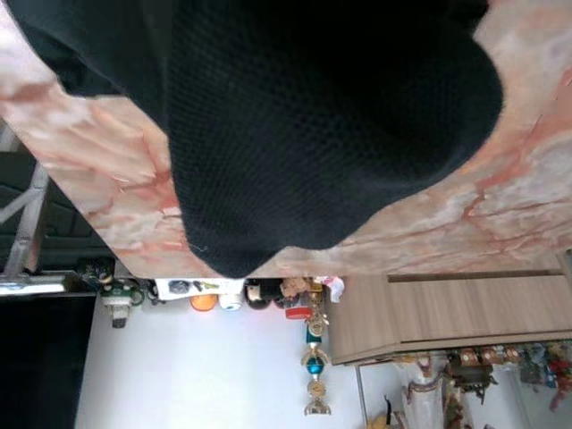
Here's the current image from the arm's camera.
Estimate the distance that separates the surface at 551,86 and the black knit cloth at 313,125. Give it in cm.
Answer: 27.9 cm
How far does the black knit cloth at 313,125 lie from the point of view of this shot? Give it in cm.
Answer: 6.9 cm
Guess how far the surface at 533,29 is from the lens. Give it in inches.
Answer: 8.3 in
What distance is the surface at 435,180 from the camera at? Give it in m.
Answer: 0.085 m
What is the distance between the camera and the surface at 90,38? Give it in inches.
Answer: 6.2 in
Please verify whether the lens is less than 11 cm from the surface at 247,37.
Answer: yes
